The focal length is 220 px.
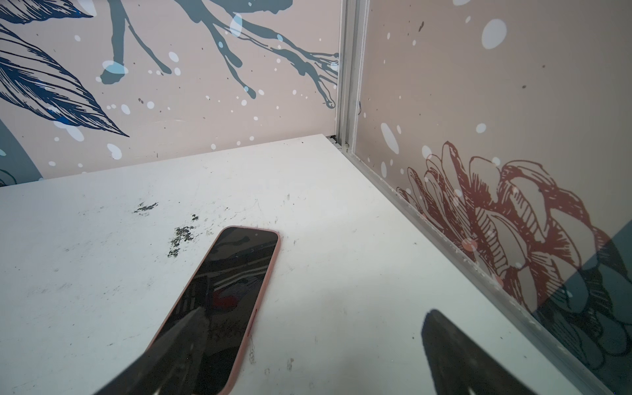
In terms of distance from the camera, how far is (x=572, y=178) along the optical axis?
0.611ft

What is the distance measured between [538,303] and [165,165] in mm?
560

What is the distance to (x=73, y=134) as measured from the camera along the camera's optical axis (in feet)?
1.22

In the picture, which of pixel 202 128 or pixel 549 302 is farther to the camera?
pixel 202 128

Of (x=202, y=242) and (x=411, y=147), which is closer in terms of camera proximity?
(x=202, y=242)

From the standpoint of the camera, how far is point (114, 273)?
23.5 cm

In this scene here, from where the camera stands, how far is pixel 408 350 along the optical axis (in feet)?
0.60

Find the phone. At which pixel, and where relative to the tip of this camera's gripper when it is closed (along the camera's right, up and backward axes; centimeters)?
(235, 290), offset (-7.4, -3.5, -11.6)

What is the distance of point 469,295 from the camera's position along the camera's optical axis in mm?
218

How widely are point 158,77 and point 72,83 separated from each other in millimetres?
118

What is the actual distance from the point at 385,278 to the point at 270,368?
13.1 cm

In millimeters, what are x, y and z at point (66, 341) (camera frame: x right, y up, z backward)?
(-208, -115, -185)

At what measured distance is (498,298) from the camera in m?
0.26

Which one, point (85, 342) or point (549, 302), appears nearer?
point (85, 342)

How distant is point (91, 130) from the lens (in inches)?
14.82

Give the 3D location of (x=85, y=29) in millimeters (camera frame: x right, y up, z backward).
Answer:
(-332, 222, -320)

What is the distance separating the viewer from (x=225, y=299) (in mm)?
203

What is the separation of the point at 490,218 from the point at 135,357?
373 mm
